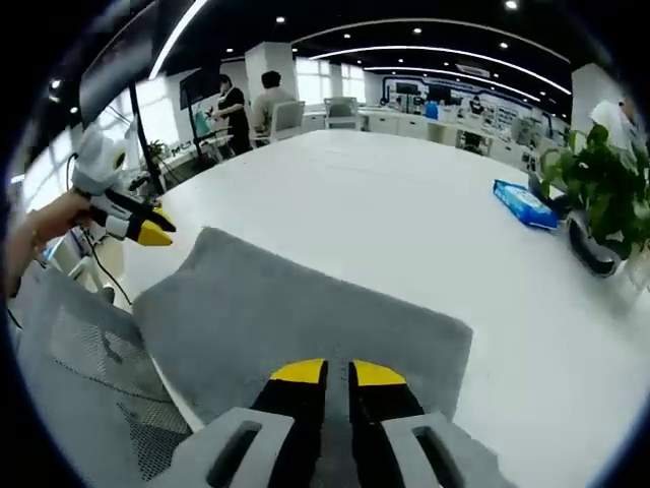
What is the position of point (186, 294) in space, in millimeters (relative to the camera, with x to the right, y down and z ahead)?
(-187, 45, 222)

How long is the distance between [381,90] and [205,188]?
22.030ft

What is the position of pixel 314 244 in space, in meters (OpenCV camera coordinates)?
(-0.026, -0.019, 0.282)

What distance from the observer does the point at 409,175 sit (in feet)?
1.563

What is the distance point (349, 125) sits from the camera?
7.877 feet

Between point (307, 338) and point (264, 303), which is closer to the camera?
point (307, 338)

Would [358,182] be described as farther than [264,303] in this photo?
Yes

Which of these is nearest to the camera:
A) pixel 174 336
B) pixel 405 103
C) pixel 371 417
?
pixel 371 417

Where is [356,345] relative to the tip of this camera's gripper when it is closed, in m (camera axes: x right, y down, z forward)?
(0.008, 0.018, 0.042)

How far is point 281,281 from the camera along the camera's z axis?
23.2 cm

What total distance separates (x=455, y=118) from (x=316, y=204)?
312.9cm

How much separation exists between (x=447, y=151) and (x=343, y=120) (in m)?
2.155

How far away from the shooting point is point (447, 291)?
0.679 ft

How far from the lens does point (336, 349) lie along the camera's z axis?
0.553ft

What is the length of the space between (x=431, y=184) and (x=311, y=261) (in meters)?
0.348

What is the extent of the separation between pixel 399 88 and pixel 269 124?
435.6cm

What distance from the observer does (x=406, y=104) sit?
421.7cm

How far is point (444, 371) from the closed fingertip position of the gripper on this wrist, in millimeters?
89

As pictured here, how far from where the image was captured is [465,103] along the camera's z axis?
3675 mm

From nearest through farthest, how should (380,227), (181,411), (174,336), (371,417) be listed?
(371,417) < (181,411) < (174,336) < (380,227)

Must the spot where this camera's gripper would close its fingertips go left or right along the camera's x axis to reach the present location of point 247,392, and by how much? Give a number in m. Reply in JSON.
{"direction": "left", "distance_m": 0.081}

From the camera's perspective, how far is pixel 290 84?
10.057ft

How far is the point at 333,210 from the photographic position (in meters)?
0.349

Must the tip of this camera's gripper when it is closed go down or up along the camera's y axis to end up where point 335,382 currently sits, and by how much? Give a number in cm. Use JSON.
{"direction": "down", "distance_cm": 4.0}

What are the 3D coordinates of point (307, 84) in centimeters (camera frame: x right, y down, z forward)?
(-63.9, -412.2, 381.5)

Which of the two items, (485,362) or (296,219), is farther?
(296,219)
